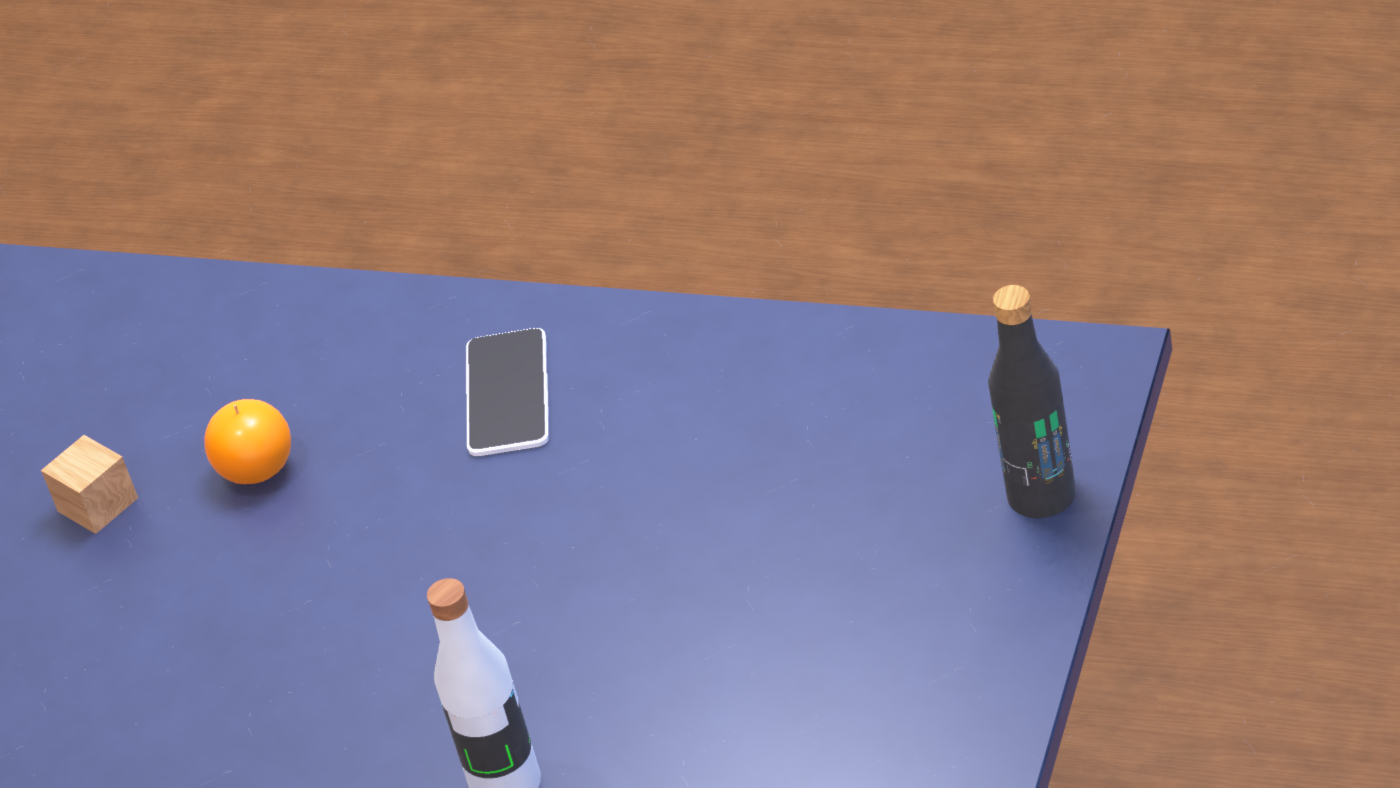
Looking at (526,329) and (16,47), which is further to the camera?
(16,47)

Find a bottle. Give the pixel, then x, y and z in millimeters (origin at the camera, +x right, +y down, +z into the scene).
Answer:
(479, 697), at (-176, 242, 3019)

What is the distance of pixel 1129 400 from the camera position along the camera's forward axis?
333.1 centimetres

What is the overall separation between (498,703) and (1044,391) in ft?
1.73

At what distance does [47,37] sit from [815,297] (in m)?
1.27

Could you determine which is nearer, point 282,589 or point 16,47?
point 282,589

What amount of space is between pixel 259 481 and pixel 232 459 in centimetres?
3.9

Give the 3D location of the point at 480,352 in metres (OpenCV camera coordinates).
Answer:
(-0.204, -0.038, 3.510)

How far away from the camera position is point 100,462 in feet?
11.23

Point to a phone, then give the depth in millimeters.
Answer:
(507, 392), 3464 millimeters

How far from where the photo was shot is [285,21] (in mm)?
5118

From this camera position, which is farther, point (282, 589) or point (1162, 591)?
point (1162, 591)

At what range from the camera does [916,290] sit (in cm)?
451.4

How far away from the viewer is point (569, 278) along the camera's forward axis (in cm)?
463.7

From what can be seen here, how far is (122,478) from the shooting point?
11.264 feet

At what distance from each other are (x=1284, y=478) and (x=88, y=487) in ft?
4.70

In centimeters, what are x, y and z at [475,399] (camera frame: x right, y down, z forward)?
(-20.6, 0.5, 346.5)

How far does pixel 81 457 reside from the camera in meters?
3.43

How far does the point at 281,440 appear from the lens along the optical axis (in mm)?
3414
